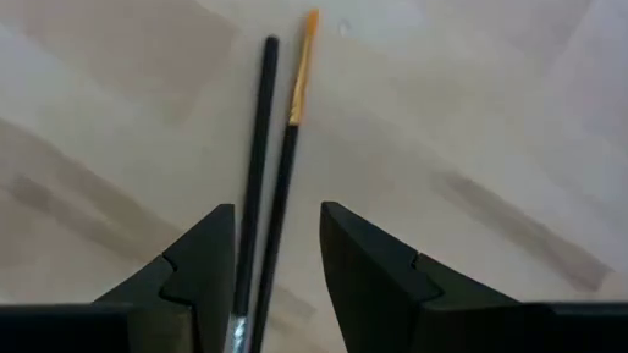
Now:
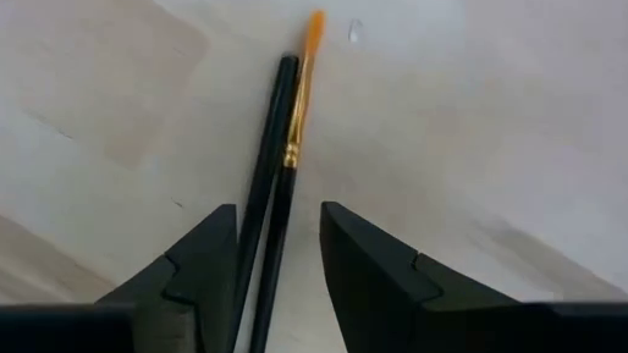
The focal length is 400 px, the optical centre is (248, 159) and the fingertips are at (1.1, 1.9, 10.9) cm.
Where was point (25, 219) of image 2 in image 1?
[91, 163]
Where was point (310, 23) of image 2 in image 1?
[309, 18]
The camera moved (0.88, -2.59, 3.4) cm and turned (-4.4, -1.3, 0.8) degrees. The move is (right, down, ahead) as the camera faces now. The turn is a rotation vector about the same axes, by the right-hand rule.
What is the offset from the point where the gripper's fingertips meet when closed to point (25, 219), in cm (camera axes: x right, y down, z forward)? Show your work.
Same point in image 1: (91, 163)
Lens distortion: small
Corrected for the turn = (91, 163) rotated by (4.4, 1.3, -0.8) degrees = (101, 134)
Parallax in y = 134 - 219 = -85 px
Pixels from centre = 134 - 159 = -25 px
Depth = (focal length · move down - pixels from centre · move ahead) / parallax = (400 · (-2.59) - (-25) · 3.4) / (-85) = (-1036 - (-85)) / (-85) = -951 / (-85) = 11.2 cm
Right of the camera = (x - centre x) · depth / focal length = (25 - 248) · 11.2 / 400 = -6.2 cm
Down from the camera = (y - centre y) · depth / focal length = (219 - 159) · 11.2 / 400 = 1.7 cm
Offset = (right, down, depth) - fingertips = (-6.2, 1.7, 11.2) - (1.1, 1.9, 10.9) = (-7.3, -0.2, 0.3) cm
If I closed now, would that point be between the fingertips? no
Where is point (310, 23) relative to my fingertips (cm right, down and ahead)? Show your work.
Same point in image 1: (309, 18)
Lens distortion: small
Corrected for the turn = (309, 18) rotated by (4.4, 1.3, -0.8) degrees = (318, -19)
Parallax in y = -19 - 23 = -42 px
Pixels from centre = -19 - 159 = -178 px
Depth = (focal length · move down - pixels from centre · move ahead) / parallax = (400 · (-2.59) - (-178) · 3.4) / (-42) = (-1036 - (-605.2)) / (-42) = -430.8 / (-42) = 10.3 cm
Right of the camera = (x - centre x) · depth / focal length = (310 - 248) · 10.3 / 400 = 1.6 cm
Down from the camera = (y - centre y) · depth / focal length = (23 - 159) · 10.3 / 400 = -3.5 cm
Offset = (right, down, depth) - fingertips = (1.6, -3.5, 10.3) - (1.1, 1.9, 10.9) = (0.5, -5.4, -0.6) cm
If I closed now, would that point be between the fingertips? no
